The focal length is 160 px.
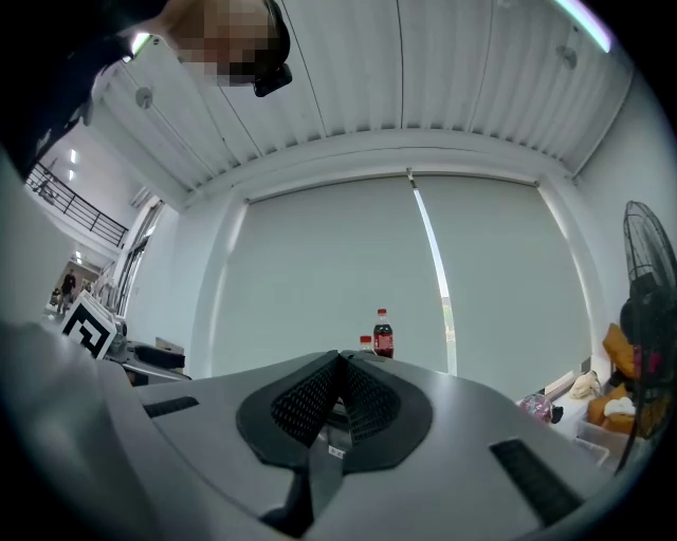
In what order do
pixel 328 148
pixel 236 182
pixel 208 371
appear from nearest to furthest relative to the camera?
pixel 208 371 → pixel 328 148 → pixel 236 182

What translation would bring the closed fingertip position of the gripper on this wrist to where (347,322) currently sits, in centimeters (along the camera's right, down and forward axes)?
(5.0, 24.7, 82.6)

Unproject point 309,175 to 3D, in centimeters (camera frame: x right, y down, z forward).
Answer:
(-29.2, -92.0, 135.6)

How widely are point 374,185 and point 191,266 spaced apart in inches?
70.53

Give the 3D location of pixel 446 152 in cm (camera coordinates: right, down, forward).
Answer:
(97.3, -110.2, 108.6)

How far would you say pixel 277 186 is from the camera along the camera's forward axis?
1431 millimetres

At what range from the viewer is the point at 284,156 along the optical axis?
4.213ft

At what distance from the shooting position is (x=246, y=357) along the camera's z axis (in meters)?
0.952

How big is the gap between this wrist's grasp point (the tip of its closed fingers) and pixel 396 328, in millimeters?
878

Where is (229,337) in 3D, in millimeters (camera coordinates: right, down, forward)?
(-853, 496, 1028)

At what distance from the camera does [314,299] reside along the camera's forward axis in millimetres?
1020

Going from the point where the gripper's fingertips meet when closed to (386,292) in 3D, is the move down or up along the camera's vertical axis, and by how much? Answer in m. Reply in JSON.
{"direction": "down", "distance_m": 0.065}

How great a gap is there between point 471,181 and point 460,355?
1.528m

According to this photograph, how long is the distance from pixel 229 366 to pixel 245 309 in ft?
1.517

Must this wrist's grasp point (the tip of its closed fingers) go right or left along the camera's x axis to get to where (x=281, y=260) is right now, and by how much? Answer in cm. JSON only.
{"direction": "left", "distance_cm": 44.1}

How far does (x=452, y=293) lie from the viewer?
0.873 m

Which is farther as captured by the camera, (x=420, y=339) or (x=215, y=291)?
(x=215, y=291)

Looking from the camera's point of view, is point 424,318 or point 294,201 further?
point 294,201

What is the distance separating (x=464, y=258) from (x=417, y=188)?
0.713m

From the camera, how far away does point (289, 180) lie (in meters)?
1.389

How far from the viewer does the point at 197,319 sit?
3.081 feet

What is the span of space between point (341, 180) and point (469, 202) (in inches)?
45.34

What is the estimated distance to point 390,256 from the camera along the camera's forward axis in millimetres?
1032

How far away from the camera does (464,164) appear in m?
1.107

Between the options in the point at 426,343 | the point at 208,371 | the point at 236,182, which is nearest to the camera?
the point at 426,343

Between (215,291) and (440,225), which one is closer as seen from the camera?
(440,225)

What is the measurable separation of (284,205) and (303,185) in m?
0.269
